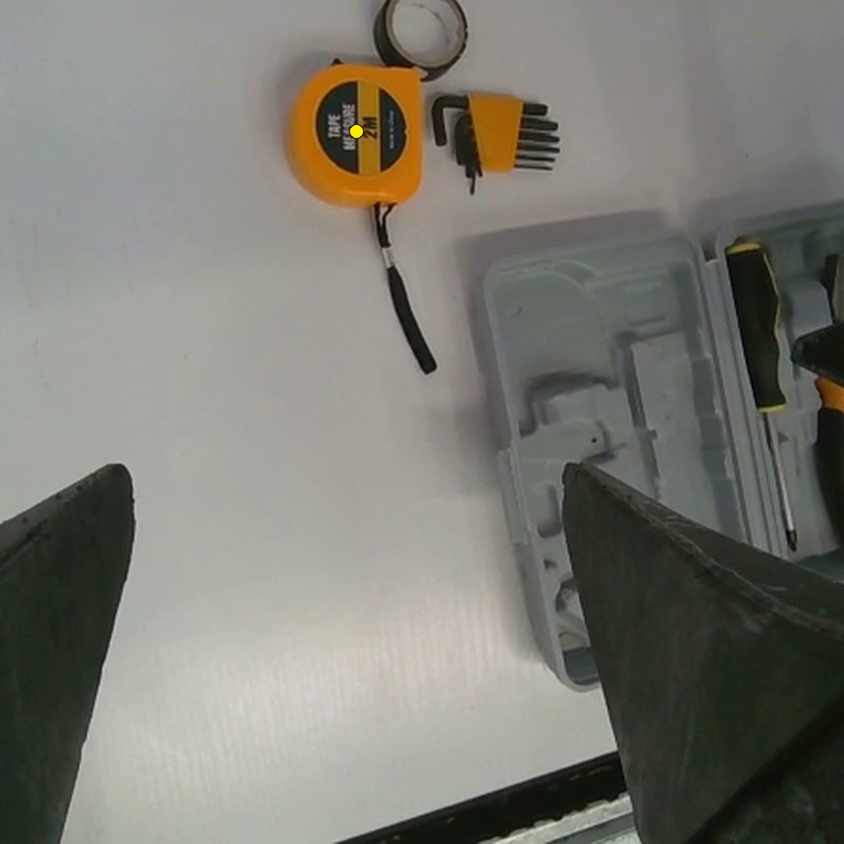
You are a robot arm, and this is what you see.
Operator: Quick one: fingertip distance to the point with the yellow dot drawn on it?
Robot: Roughly 211 mm.
